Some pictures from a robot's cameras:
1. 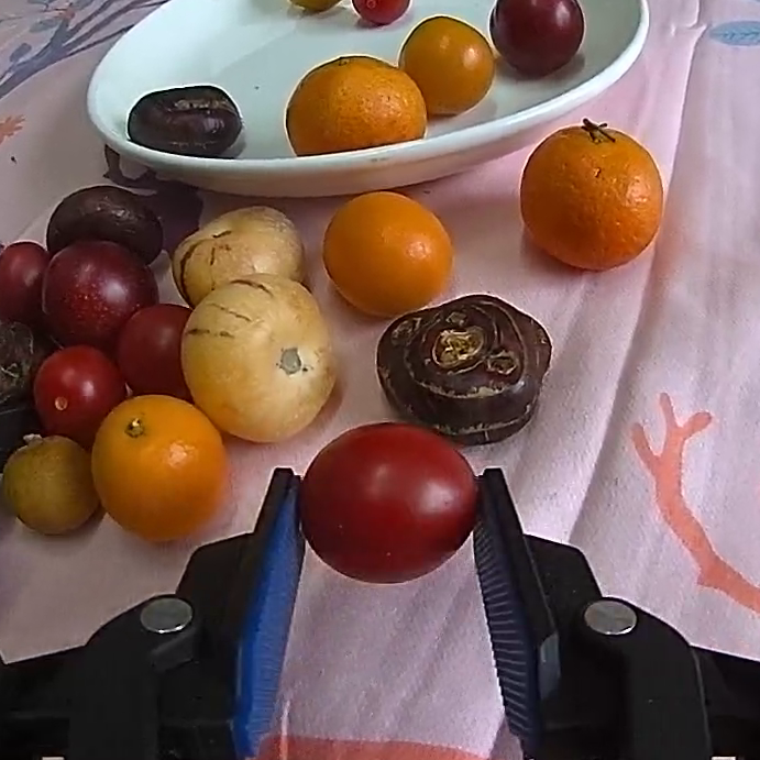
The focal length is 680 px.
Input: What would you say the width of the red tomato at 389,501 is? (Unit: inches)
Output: 1.2
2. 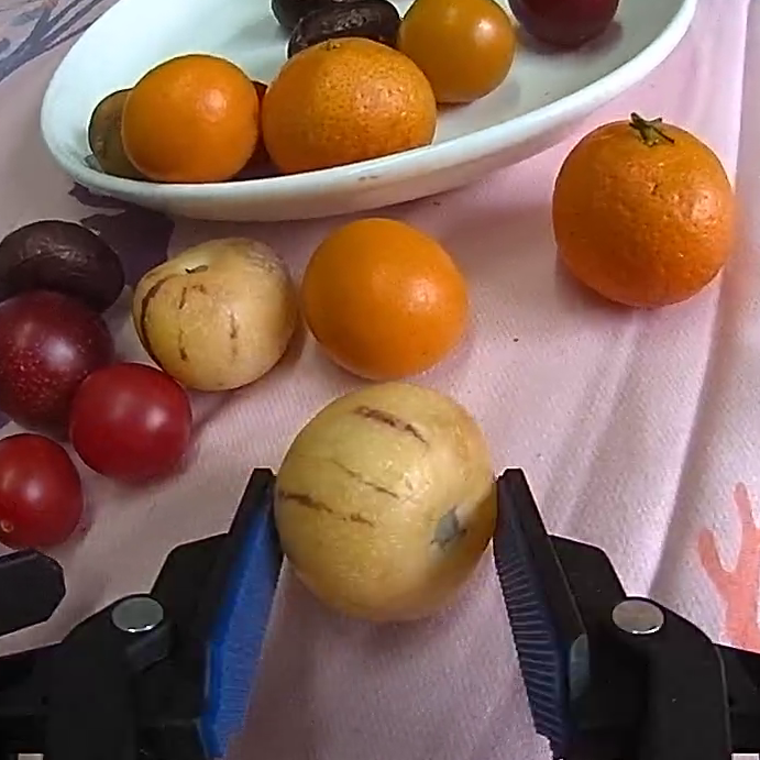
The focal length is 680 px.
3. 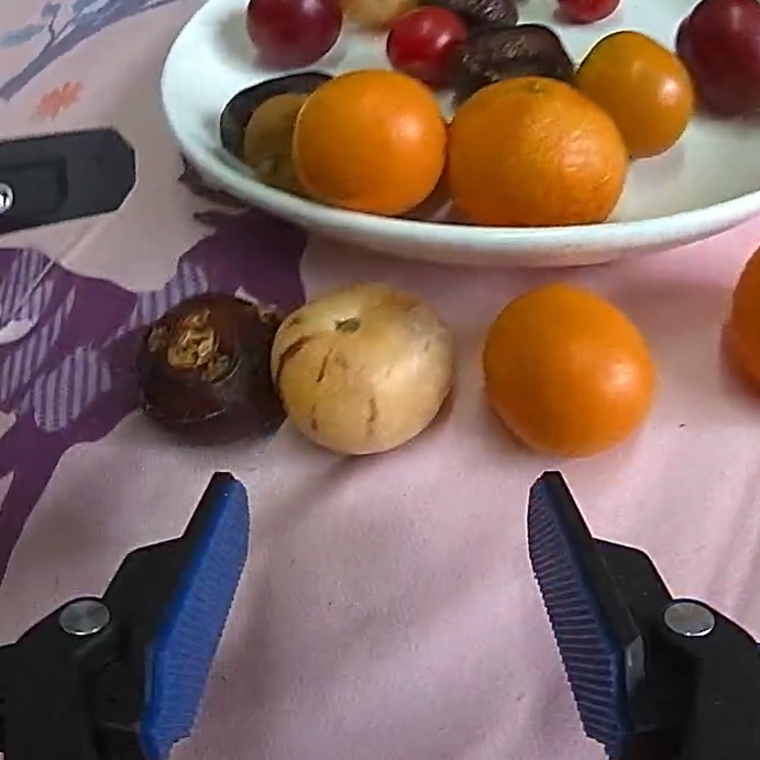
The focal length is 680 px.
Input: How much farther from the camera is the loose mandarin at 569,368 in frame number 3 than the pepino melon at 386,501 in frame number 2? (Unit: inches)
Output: 1.5
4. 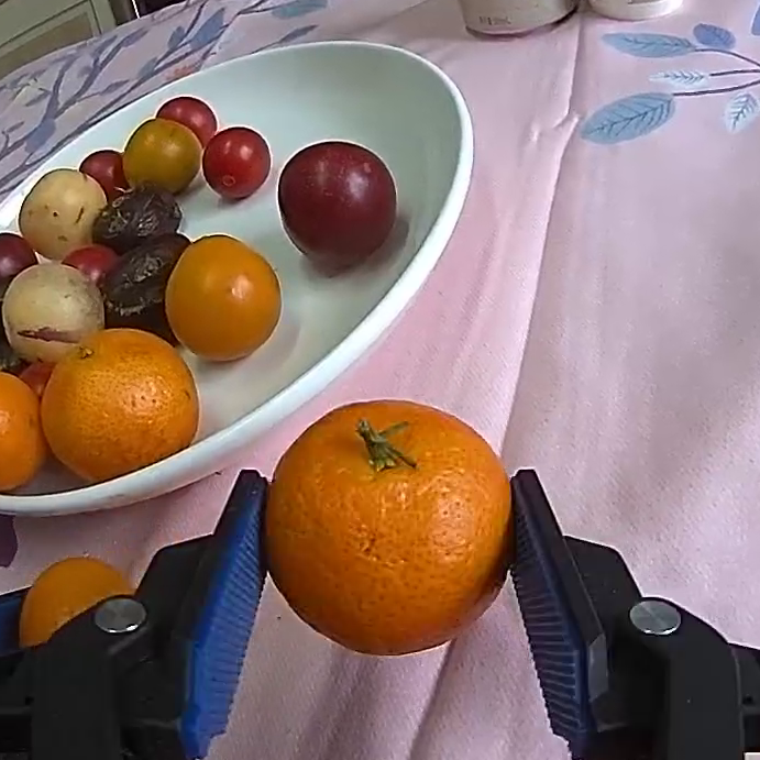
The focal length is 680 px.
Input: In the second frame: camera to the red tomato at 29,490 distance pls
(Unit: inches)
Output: 5.4
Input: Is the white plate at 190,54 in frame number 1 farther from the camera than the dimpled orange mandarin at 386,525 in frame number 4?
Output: yes
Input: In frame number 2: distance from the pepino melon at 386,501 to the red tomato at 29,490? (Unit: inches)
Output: 3.7
